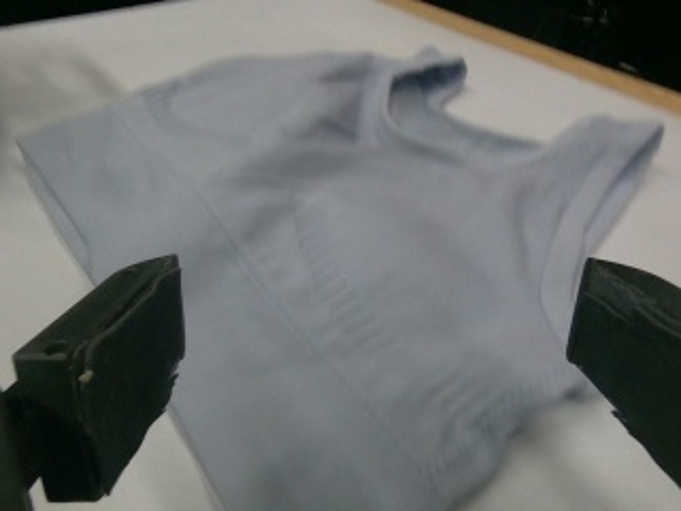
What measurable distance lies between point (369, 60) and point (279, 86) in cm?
7.9

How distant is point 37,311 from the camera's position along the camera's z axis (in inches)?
8.12

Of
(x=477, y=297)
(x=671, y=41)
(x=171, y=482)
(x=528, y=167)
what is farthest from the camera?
(x=671, y=41)

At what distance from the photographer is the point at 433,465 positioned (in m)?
0.155

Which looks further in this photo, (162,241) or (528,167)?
(528,167)

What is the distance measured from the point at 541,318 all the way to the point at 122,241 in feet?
0.648

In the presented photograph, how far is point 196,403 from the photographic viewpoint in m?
0.171

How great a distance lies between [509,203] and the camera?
0.254m

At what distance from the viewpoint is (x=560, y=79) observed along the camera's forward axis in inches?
16.20

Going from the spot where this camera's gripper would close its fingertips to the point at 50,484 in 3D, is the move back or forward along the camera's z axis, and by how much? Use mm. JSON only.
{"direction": "back", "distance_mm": 49}

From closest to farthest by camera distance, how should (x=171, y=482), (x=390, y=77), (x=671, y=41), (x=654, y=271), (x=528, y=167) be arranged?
(x=171, y=482)
(x=654, y=271)
(x=528, y=167)
(x=390, y=77)
(x=671, y=41)

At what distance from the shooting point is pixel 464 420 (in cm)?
16.4

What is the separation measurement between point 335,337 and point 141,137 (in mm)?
175

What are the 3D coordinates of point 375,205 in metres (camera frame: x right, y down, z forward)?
(0.018, -0.026, 0.237)

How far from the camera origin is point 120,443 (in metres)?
0.068

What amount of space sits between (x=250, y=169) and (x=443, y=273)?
0.341ft

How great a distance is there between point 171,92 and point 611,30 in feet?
6.474

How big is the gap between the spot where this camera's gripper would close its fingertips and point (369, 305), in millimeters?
86

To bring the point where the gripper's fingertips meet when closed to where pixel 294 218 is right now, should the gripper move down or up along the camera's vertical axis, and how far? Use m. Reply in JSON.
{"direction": "up", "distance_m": 0.024}

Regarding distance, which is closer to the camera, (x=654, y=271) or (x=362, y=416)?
(x=362, y=416)

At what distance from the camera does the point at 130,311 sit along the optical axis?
2.77 inches

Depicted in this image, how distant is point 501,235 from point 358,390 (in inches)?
4.50

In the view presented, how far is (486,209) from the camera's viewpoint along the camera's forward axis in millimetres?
248

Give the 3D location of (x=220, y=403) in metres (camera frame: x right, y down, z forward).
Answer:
(-0.045, 0.055, 0.170)

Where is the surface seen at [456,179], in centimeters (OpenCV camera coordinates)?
(6.6, -4.3, 26.5)

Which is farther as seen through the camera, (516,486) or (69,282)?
(69,282)

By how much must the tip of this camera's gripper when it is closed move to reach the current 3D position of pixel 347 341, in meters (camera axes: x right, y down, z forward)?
(-0.003, 0.028, 0.073)
